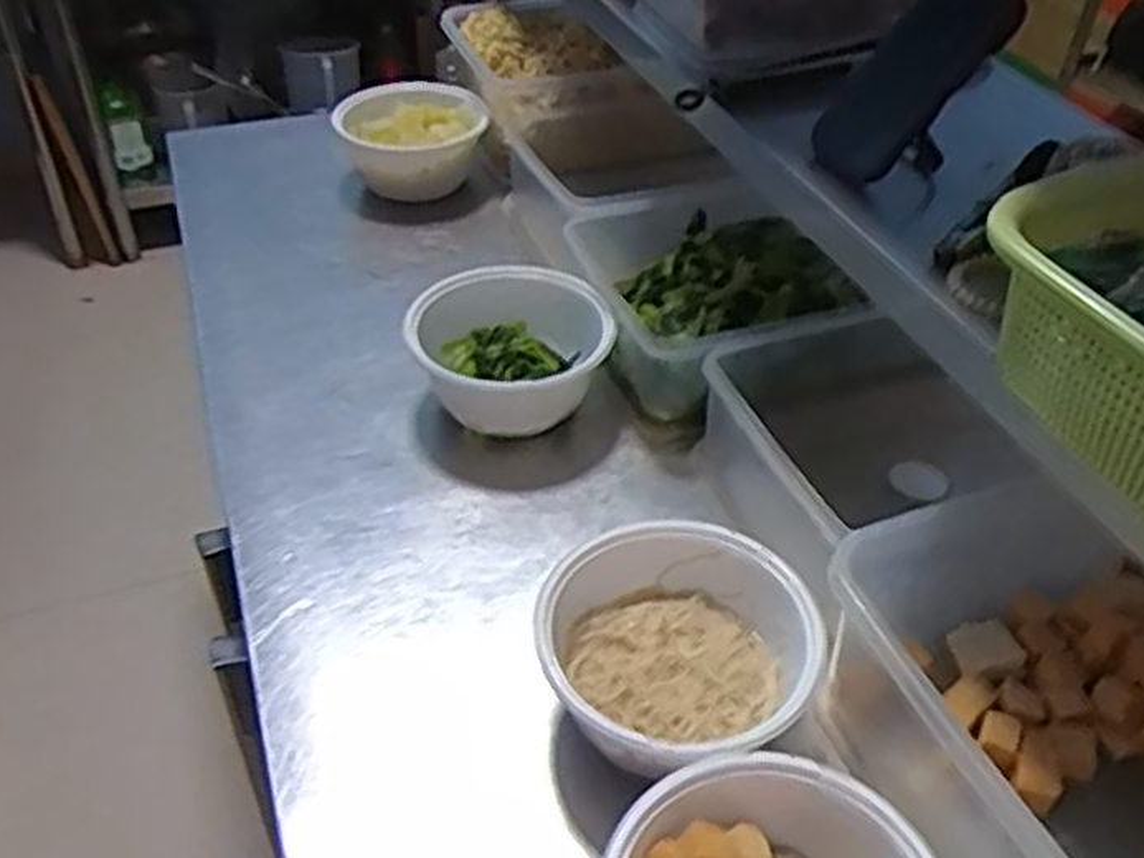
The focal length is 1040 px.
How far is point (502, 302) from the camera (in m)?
0.890
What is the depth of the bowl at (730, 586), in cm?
69.1
